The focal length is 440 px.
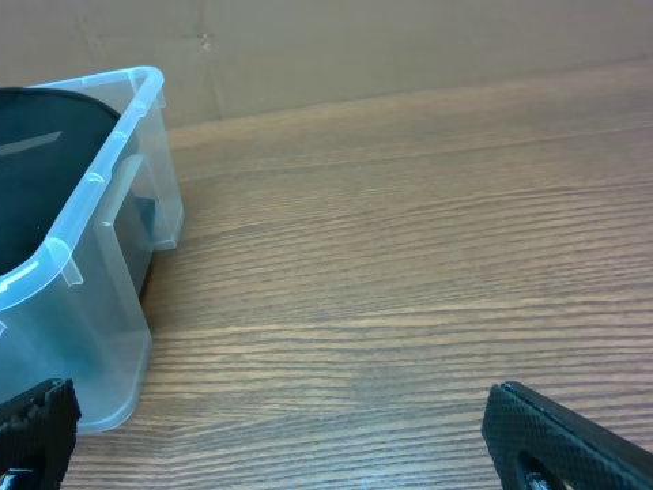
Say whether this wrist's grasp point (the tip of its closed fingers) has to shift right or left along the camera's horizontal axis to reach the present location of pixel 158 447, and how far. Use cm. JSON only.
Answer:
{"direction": "left", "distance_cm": 8.7}

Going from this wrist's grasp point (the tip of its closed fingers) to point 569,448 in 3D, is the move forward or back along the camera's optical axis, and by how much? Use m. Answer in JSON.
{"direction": "back", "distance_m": 0.021}

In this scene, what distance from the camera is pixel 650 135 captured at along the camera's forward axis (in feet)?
1.494

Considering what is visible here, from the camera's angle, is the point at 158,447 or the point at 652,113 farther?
the point at 652,113

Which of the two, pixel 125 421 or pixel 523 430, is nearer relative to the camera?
pixel 523 430

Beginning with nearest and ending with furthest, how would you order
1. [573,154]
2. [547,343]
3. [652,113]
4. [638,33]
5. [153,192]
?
[547,343], [153,192], [573,154], [652,113], [638,33]

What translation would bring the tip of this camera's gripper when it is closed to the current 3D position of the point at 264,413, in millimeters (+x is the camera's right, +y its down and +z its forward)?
(-27, 65, 165)

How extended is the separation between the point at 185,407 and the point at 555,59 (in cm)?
60.6

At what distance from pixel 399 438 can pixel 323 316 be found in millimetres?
98

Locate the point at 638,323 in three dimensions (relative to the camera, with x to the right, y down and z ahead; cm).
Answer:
(19.0, 4.8, 29.0)

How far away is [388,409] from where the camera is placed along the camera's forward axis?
25.7 cm

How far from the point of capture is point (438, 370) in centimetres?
27.4

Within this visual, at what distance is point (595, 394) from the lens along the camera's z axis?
0.841 ft

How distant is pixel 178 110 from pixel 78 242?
45.5cm

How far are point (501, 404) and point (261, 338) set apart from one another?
22.5cm

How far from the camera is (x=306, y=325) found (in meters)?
0.308

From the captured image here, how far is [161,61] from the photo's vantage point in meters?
0.551

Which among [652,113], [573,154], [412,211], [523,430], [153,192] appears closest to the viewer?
[523,430]

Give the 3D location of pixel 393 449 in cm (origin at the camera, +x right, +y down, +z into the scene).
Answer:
(3.5, 10.9, 23.9)

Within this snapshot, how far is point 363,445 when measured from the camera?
24.2 cm

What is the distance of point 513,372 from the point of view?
0.270m

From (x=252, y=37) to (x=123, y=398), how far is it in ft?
1.505

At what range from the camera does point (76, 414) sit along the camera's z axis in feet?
0.301

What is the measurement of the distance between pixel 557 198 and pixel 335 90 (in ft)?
1.050

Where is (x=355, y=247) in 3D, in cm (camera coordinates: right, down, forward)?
(2.3, 0.2, 36.8)

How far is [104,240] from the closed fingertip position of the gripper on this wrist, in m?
0.183

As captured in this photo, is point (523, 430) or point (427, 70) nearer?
point (523, 430)
